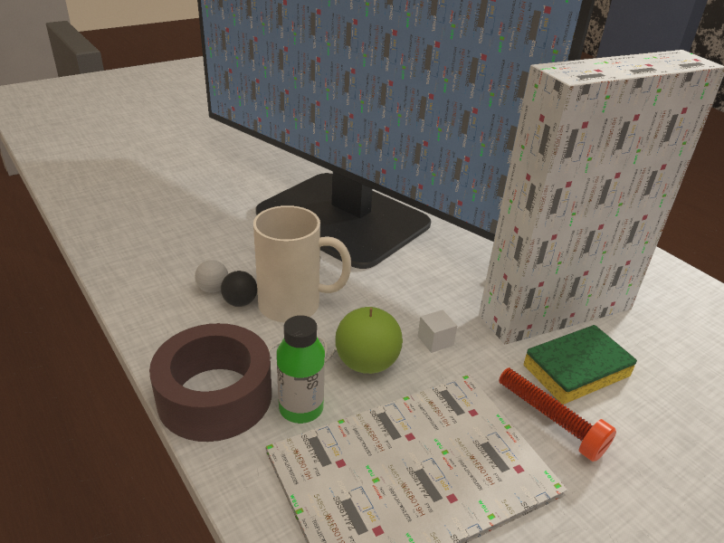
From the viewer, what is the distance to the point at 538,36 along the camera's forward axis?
2.011ft

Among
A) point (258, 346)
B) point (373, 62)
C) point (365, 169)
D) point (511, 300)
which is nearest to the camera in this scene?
point (258, 346)

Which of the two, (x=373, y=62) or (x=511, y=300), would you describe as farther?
(x=373, y=62)

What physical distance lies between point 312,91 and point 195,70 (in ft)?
2.198

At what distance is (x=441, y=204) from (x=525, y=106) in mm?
209

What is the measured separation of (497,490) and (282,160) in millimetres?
687

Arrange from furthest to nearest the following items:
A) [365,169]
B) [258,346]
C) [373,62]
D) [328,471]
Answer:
[365,169], [373,62], [258,346], [328,471]

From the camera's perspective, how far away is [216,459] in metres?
0.573

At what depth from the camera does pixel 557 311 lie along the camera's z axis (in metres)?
0.720

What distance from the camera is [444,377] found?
670 mm

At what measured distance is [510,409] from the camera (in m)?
0.639

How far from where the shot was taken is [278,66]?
0.862 metres

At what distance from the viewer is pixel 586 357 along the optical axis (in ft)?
2.197

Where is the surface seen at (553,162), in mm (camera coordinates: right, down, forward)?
(178, -101, 582)

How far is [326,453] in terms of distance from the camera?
57.2 cm

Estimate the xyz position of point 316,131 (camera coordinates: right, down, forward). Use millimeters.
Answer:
(-63, -194, 870)

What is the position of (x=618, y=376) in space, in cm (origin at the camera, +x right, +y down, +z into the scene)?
(27.4, 11.3, 67.0)

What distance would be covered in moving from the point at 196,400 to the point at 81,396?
1.382 metres

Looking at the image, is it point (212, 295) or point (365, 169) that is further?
point (365, 169)

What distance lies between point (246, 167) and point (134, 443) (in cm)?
96.4

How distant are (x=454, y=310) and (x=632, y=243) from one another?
21.4cm

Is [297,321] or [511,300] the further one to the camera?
[511,300]

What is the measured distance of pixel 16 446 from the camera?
1.622m
